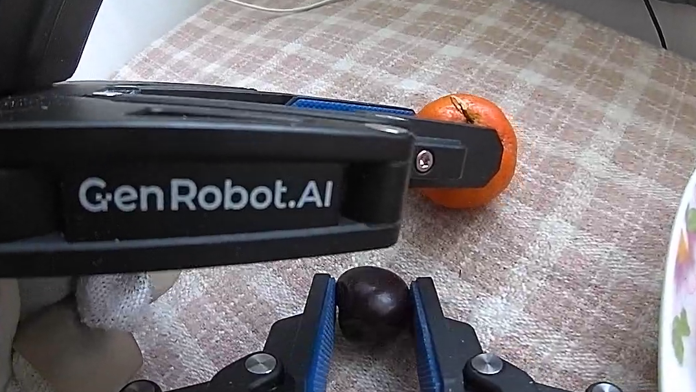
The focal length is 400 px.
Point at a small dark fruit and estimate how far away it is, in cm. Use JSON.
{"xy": [373, 306], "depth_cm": 11.1}
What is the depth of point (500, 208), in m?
0.143
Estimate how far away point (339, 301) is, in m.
0.116
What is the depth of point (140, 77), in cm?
28.0
